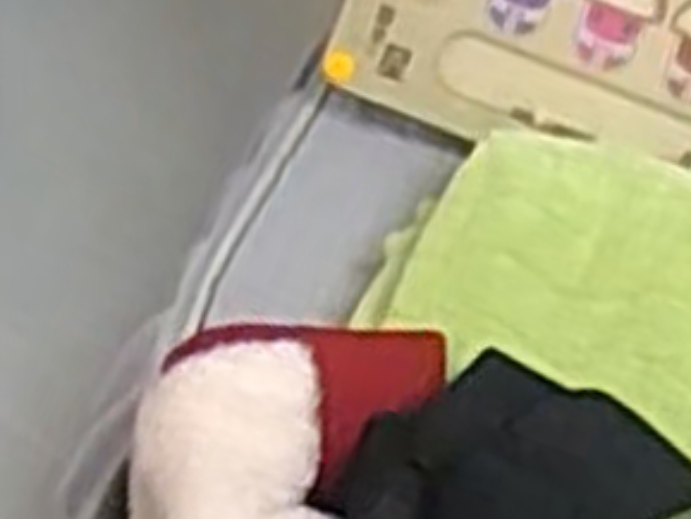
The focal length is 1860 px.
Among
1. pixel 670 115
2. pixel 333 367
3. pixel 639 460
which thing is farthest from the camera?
pixel 670 115

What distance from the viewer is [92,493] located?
964 mm

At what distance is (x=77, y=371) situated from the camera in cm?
141.5

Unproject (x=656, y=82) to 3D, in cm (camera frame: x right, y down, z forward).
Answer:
(16.0, -9.1, 95.8)

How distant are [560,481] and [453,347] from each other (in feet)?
0.41

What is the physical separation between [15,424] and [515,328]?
639 millimetres

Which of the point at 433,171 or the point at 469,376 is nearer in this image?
the point at 469,376

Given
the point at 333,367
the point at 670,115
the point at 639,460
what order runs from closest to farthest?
the point at 639,460
the point at 333,367
the point at 670,115

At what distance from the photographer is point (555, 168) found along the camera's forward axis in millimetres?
883

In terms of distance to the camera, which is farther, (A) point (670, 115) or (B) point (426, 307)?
(A) point (670, 115)

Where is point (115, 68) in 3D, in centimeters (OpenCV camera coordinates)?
(-20.2, -16.8, 163.4)

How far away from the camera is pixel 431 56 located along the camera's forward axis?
97.5 centimetres

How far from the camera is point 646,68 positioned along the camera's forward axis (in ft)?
3.14

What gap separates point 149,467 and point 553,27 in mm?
327

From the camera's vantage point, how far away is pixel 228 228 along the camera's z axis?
3.339 ft

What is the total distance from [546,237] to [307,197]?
0.605 feet

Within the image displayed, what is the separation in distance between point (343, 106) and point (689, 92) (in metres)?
0.18

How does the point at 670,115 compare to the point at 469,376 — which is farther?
the point at 670,115

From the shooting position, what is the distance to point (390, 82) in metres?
0.98

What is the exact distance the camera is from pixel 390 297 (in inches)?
33.76

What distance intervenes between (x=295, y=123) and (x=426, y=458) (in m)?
0.31

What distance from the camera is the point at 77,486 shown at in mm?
966

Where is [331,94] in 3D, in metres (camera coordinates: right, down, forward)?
(-0.008, -0.089, 1.006)
